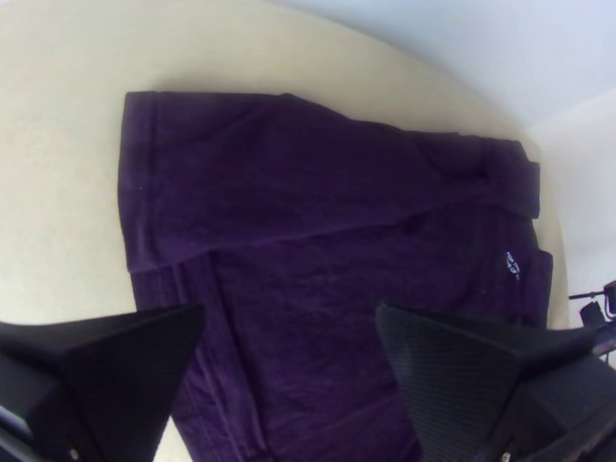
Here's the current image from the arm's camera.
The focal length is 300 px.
Question: Could you figure out which of point 442,166 and point 194,74 is farther away?
Answer: That would be point 442,166.

Question: depth from camera for point 263,99
Answer: 20 cm, roughly.

Question: Does point 263,450 appear deeper in the image than point 325,69? Yes or no?
Answer: No.

Question: Is point 187,423 at less than 8.3 cm from the camera? Yes or no?
Answer: No.

Question: distance camera point 177,227
Answer: I'd estimate 16 cm.

Question: how far is point 263,99 from point 187,423 in real life
Answer: roughly 23 cm

